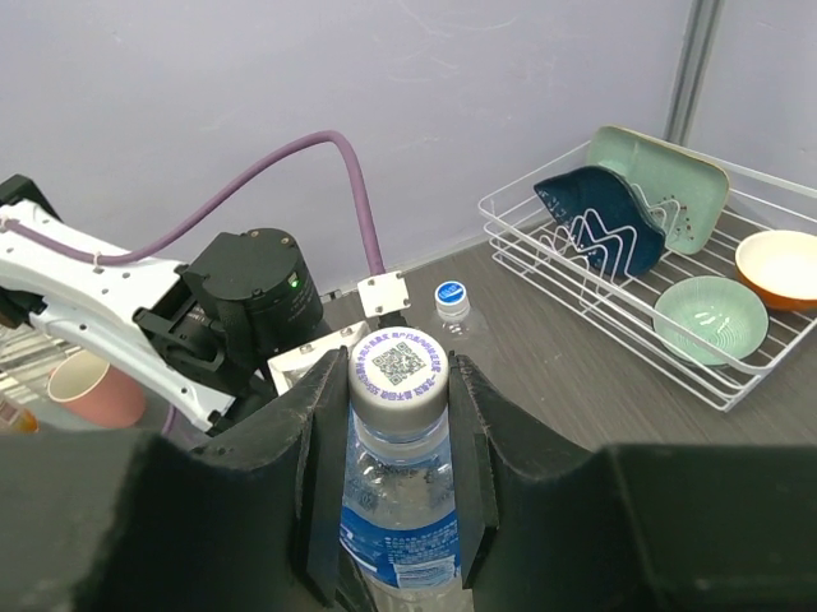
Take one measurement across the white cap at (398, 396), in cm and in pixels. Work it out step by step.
Real span ≈ 3.0 cm
Endpoints: (398, 328), (398, 435)
Apparent span = 435 - 328 = 107 px
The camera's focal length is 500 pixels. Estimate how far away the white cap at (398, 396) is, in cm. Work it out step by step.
Distance = focal length · real span / apparent span = 500 · 3.0 / 107 = 14.0 cm
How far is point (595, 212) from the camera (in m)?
0.69
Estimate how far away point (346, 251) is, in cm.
82.5
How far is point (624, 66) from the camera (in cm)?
74.7
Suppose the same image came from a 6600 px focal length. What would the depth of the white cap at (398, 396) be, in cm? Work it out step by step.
Distance = focal length · real span / apparent span = 6600 · 3.0 / 107 = 185.0 cm
